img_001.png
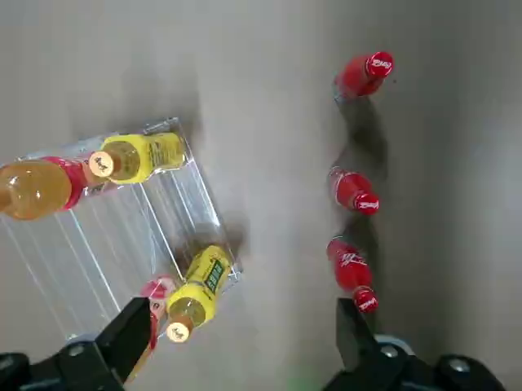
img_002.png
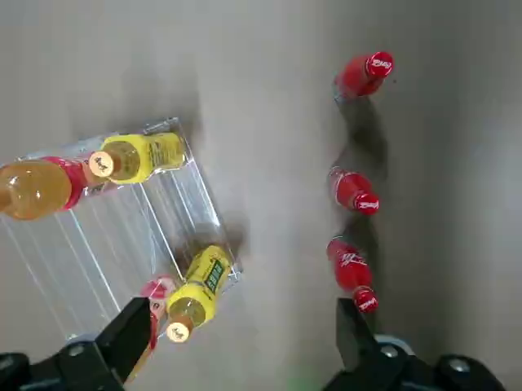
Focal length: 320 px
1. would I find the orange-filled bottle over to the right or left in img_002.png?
Left.
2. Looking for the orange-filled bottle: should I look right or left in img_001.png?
Left.
